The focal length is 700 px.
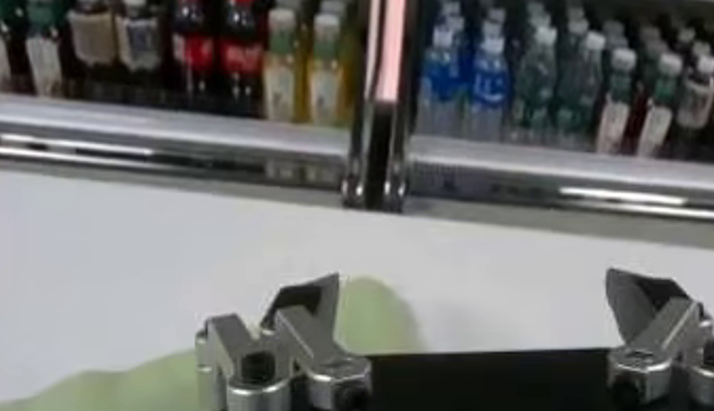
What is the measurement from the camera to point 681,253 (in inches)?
12.26

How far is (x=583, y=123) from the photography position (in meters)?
1.15

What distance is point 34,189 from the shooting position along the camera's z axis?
32.9 cm

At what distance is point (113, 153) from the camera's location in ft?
3.94

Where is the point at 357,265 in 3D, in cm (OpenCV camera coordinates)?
(0.1, 2.5, 29.5)

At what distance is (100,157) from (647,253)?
1045mm

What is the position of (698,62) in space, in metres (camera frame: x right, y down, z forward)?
(0.568, -0.239, 1.089)

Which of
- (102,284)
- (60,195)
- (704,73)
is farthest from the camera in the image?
(704,73)

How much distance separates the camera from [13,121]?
1180mm

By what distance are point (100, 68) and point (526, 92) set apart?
26.79 inches

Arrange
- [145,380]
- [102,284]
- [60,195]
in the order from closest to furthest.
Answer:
1. [145,380]
2. [102,284]
3. [60,195]

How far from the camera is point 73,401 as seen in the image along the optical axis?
0.785 feet

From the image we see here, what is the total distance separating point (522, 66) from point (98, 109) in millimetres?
675

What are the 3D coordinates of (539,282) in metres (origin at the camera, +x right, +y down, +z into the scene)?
(0.077, 0.033, 0.290)

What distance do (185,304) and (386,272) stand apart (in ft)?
0.25

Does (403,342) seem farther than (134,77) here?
No

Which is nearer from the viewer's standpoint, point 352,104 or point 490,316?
point 490,316

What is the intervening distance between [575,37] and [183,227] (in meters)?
0.95

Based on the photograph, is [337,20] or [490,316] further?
[337,20]

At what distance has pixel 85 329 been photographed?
264mm

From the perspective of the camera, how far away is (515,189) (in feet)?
3.76

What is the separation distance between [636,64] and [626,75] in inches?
2.24

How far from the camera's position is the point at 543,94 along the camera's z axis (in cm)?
112.8
